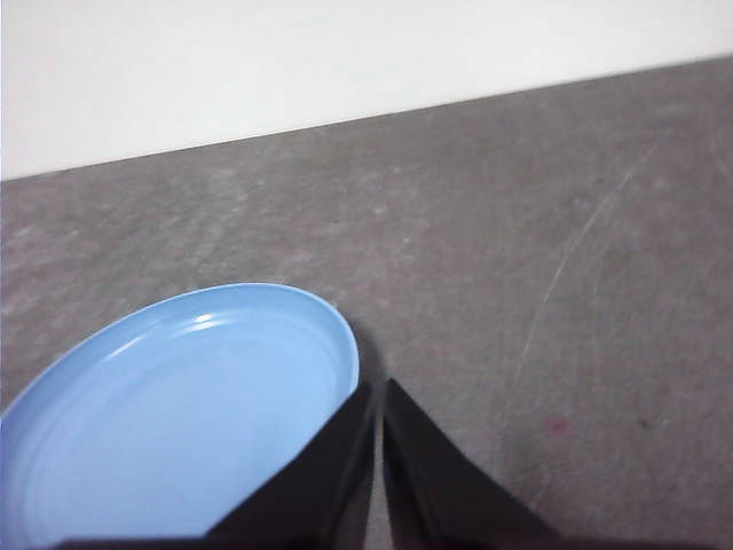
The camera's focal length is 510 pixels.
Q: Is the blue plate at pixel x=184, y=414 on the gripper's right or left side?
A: left
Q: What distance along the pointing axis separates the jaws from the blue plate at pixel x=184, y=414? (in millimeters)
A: That'd be 139mm.
